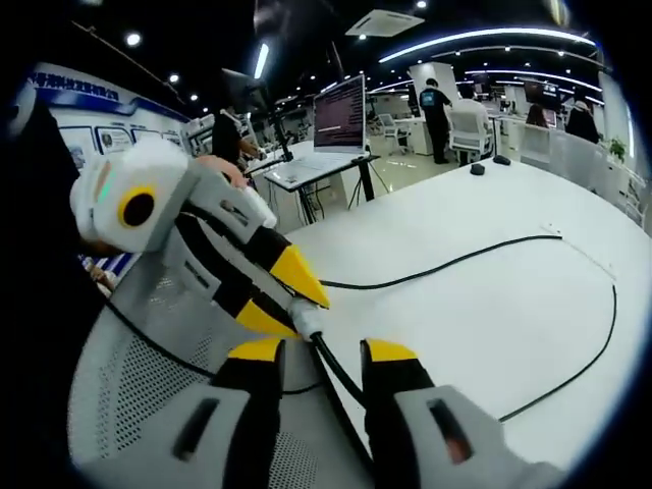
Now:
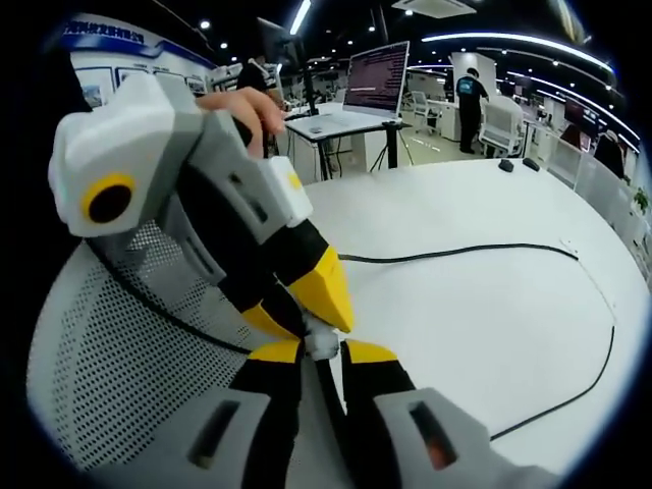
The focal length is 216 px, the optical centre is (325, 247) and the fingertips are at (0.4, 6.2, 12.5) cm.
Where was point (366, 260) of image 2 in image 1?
[356, 287]
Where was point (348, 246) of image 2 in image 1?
[339, 280]
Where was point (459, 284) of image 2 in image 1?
[451, 295]
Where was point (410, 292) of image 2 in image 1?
[404, 311]
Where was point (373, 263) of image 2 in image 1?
[364, 289]
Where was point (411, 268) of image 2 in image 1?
[402, 290]
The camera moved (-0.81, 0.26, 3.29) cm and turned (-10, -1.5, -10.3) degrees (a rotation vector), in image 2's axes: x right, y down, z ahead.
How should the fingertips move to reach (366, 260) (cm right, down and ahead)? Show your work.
Match in image 1: (356, 287)
Lens distortion: small
Without the rotation = (356, 287) rotated by (10, 1.5, 10.3) degrees = (357, 254)
Parallax in x = 357 - 366 = -9 px, too small to triangulate
Depth: about 32.9 cm
Right of the camera = (x - centre x) * depth / focal length = (366 - 325) * 32.9 / 216 = 6.2 cm
Down from the camera = (y - centre y) * depth / focal length = (260 - 247) * 32.9 / 216 = 2.0 cm
Offset = (right, down, depth) - fingertips = (6.2, 2.0, 32.9) - (0.4, 6.2, 12.5) = (5.8, -4.2, 20.4) cm
Would the fingertips close on that exact spot? no
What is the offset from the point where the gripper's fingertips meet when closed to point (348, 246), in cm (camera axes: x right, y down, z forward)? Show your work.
Match in image 1: (339, 280)
Lens distortion: small
Without the rotation = (339, 280) rotated by (10, 1.5, 10.3) degrees = (342, 245)
Parallax in x = 342 - 348 = -6 px, too small to triangulate
Depth: about 35.9 cm
Right of the camera = (x - centre x) * depth / focal length = (348 - 325) * 35.9 / 216 = 3.8 cm
Down from the camera = (y - centre y) * depth / focal length = (246 - 247) * 35.9 / 216 = -0.2 cm
Offset = (right, down, depth) - fingertips = (3.8, -0.2, 35.9) - (0.4, 6.2, 12.5) = (3.4, -6.4, 23.4) cm
Would the fingertips close on that exact spot? no
